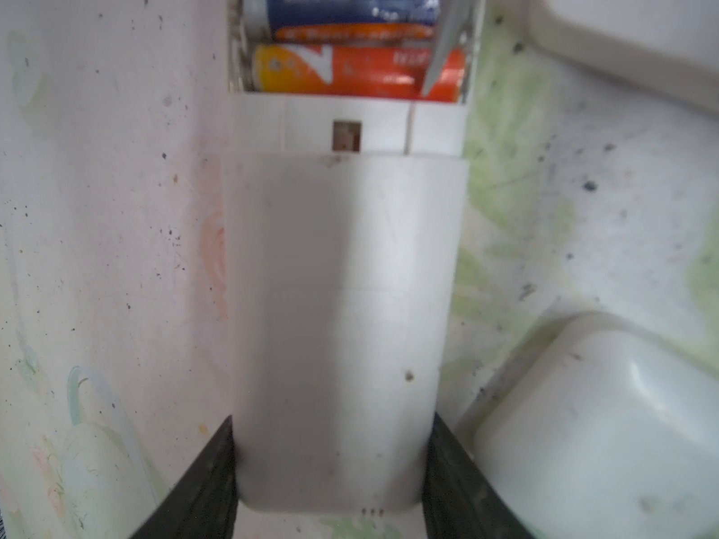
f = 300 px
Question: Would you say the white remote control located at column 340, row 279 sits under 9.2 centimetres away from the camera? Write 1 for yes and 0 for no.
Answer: 1

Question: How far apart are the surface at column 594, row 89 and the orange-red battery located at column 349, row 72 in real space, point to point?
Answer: about 5.2 centimetres

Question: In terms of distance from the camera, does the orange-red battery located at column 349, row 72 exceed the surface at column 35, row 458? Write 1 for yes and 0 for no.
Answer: 0

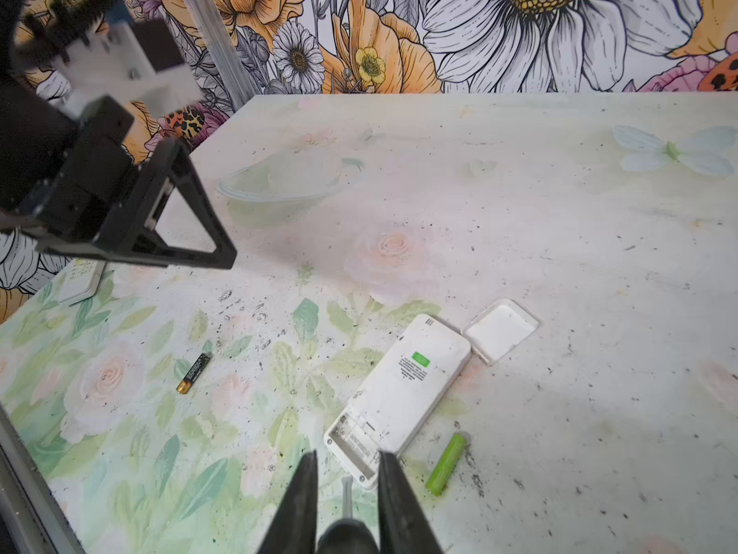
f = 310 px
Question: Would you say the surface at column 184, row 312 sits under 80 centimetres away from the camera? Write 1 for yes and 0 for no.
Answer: 1

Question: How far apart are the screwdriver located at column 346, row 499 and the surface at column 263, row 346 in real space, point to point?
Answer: about 27.5 centimetres

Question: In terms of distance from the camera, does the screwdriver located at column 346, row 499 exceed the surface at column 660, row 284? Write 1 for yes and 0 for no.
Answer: 0

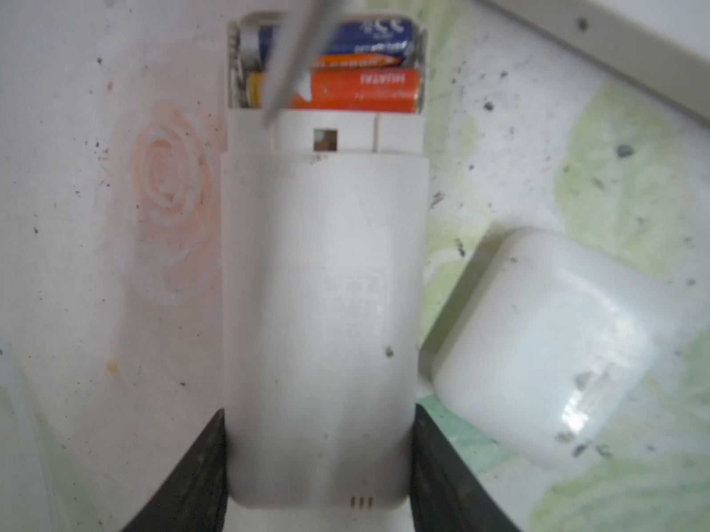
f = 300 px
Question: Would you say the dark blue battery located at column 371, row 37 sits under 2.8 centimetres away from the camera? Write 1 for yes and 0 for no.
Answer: 0

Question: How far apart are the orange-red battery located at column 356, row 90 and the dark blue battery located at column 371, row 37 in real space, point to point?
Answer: about 1.3 centimetres

